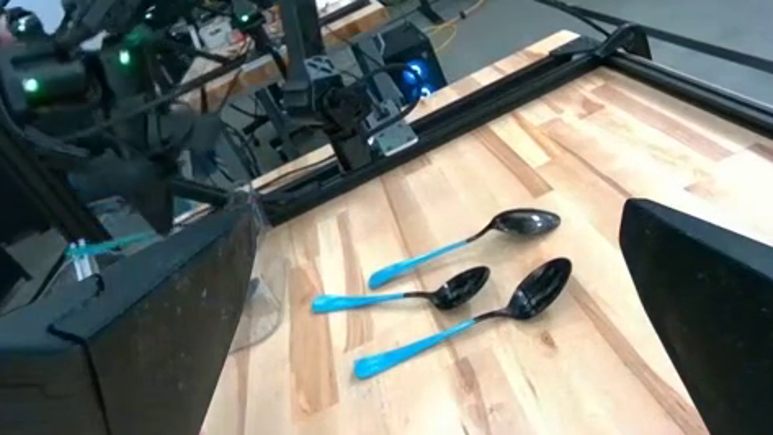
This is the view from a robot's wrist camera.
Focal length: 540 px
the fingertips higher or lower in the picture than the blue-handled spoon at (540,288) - higher
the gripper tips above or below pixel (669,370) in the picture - above
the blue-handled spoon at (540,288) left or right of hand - right
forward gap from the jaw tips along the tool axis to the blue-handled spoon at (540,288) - 26.9 cm
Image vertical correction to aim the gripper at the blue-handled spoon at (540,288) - down
